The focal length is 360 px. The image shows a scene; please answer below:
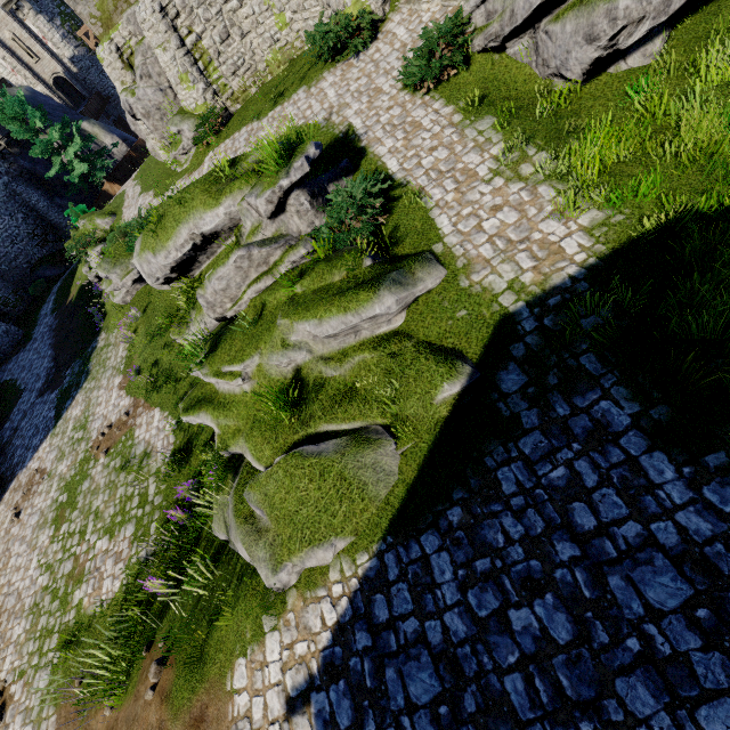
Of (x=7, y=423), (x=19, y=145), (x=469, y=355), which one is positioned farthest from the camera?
(x=19, y=145)

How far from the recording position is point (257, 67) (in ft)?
54.0

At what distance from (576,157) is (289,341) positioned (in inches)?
241

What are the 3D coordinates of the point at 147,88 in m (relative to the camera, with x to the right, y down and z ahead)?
(-10.02, -12.75, 16.83)

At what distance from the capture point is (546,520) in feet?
14.3

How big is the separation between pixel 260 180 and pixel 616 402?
8739 mm

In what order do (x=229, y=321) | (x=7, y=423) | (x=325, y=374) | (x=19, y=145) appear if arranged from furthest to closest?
(x=19, y=145)
(x=7, y=423)
(x=229, y=321)
(x=325, y=374)

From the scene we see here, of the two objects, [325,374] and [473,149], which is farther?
[473,149]

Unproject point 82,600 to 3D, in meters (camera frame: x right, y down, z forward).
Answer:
(-8.03, 6.70, 10.38)

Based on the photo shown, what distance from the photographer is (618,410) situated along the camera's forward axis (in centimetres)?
456

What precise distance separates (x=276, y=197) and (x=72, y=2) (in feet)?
59.7

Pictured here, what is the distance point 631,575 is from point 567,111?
8517 millimetres

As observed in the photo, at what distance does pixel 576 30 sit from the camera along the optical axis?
6.79m

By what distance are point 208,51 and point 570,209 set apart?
17.9 m

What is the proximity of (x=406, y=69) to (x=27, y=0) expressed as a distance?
166 ft

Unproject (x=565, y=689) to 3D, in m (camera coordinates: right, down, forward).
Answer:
(1.98, 3.21, 3.62)

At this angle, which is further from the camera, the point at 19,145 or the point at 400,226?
the point at 19,145

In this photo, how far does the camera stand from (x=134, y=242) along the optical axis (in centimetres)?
1683

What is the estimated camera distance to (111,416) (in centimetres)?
1466

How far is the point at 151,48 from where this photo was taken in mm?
16922

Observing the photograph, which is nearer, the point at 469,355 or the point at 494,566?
the point at 494,566

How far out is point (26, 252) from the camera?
105 ft

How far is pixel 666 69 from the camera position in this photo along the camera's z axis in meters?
6.84
